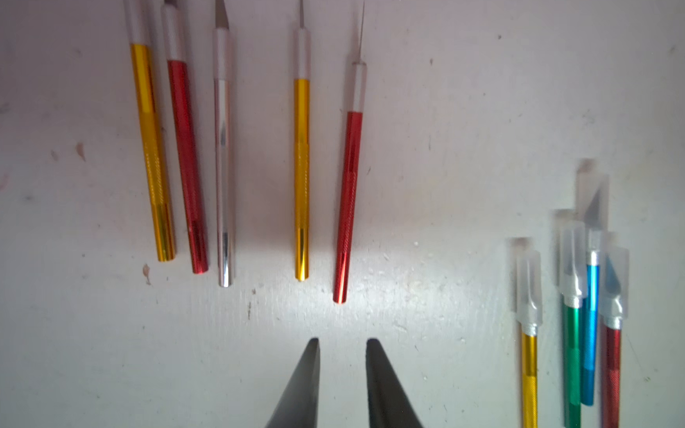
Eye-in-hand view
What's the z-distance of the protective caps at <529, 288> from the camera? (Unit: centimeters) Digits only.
14.8
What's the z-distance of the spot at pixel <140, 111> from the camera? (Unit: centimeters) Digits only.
11.7
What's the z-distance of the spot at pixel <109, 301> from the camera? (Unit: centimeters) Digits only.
13.9
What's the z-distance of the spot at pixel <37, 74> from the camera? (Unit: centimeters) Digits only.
11.6
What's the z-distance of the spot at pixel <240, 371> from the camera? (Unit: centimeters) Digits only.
15.4
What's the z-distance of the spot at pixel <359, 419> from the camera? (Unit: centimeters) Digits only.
16.7
